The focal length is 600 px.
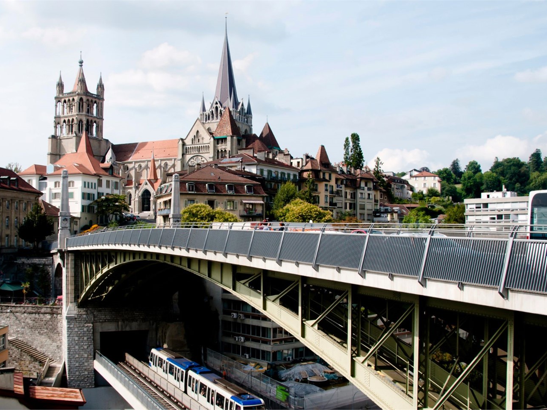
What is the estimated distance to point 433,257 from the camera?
40.4 feet

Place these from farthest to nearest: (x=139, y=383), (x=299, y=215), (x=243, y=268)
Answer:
(x=299, y=215) → (x=139, y=383) → (x=243, y=268)

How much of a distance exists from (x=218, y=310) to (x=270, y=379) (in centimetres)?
970

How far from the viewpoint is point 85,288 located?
43557 mm

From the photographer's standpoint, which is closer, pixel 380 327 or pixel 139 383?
pixel 380 327

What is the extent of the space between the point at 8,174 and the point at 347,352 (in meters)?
71.3

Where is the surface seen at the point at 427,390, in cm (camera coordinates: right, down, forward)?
(320, 387, 1271)

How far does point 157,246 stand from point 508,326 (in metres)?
20.1

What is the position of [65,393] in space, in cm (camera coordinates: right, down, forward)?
(-962, 874, 2707)

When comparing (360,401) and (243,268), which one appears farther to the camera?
(360,401)

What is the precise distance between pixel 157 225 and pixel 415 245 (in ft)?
72.3

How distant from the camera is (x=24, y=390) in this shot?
1003 inches

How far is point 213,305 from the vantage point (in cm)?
5130

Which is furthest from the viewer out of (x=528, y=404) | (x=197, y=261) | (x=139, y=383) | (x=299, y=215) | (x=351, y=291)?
(x=299, y=215)

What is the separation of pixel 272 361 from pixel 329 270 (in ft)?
113

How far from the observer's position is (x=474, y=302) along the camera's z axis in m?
11.1

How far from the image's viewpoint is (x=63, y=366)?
1821 inches

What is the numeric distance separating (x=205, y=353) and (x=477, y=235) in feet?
115

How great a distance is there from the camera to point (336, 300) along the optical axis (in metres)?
15.9

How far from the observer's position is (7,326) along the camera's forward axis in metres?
45.2

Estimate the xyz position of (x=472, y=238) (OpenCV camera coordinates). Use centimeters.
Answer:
(382, 64, 1186)

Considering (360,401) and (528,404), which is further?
(360,401)

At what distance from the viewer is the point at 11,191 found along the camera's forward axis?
235 feet
